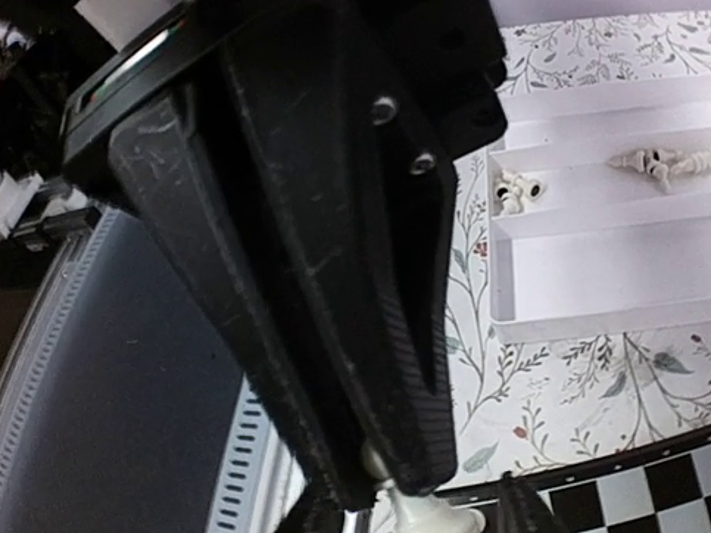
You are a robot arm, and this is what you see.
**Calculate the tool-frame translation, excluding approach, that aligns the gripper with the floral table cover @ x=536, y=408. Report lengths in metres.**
0.089 to the right and 0.162 down

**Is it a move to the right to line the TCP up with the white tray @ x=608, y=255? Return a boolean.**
True

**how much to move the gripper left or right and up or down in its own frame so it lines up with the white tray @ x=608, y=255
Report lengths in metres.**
0.164 to the right and 0.089 down

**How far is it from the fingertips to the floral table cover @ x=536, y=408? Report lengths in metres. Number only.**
0.267

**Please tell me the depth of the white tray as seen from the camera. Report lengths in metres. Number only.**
0.393

